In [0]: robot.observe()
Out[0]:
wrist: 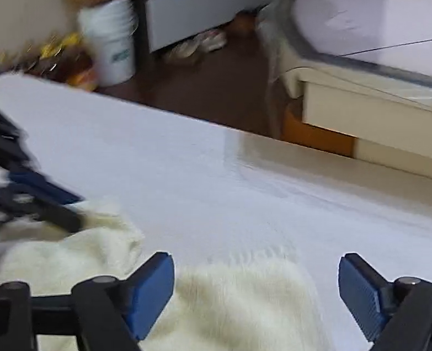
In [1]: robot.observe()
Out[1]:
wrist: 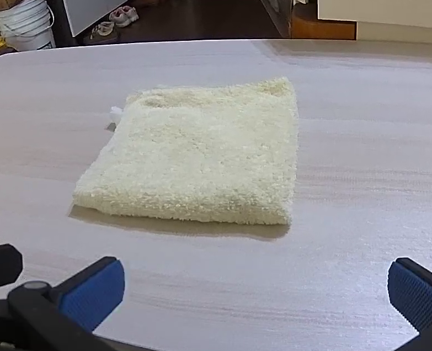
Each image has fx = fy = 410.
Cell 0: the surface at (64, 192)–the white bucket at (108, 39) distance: 195.0 centimeters
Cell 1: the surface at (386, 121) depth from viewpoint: 31.7 centimeters
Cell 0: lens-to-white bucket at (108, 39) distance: 202.3 centimeters
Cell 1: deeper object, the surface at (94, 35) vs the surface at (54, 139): The surface at (94, 35)
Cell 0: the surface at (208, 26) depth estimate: 260.2 centimeters
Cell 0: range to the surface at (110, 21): 198.0 centimeters
